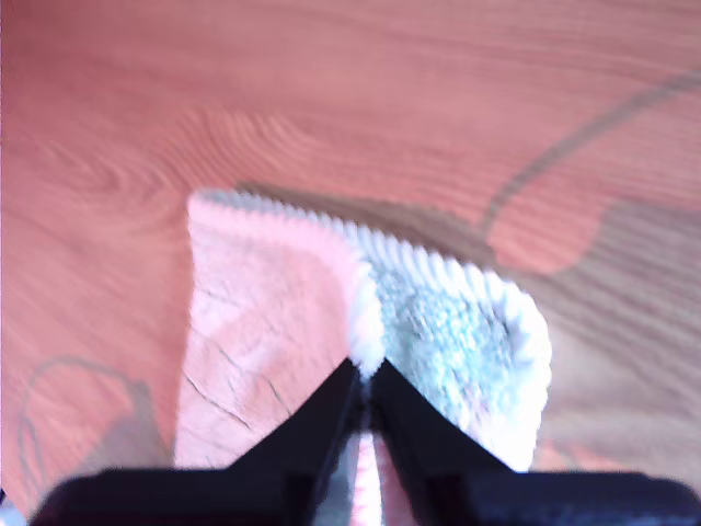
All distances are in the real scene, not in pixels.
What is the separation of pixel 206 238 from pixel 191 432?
0.09 metres

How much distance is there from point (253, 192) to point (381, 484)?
13.1cm

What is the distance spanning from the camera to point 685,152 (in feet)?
0.38

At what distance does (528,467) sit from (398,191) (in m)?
0.09

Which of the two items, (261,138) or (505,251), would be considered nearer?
(505,251)

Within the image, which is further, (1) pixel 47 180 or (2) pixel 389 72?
(1) pixel 47 180

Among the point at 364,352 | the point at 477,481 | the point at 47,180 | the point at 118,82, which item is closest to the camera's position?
the point at 477,481

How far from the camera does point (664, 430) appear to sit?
124 millimetres

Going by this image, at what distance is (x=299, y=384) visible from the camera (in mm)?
180

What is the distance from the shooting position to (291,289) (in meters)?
0.18

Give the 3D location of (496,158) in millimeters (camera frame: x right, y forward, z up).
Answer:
(40, 144, 31)

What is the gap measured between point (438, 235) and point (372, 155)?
0.120 ft

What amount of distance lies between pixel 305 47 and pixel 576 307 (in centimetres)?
12.9

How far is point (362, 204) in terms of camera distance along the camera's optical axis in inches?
6.78

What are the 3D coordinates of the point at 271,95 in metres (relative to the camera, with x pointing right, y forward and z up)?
(-0.034, 0.194, 0.066)

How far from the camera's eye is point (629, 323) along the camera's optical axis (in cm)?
12.7

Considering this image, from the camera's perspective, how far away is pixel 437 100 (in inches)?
6.02

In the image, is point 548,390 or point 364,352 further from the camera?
point 548,390

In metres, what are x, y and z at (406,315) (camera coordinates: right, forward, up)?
(0.015, 0.147, -0.015)

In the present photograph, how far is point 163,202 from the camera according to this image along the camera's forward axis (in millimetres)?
240

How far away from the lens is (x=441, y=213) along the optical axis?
155mm

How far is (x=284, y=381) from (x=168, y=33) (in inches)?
6.56

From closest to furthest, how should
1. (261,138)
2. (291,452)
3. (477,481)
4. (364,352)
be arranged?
1. (477,481)
2. (291,452)
3. (364,352)
4. (261,138)
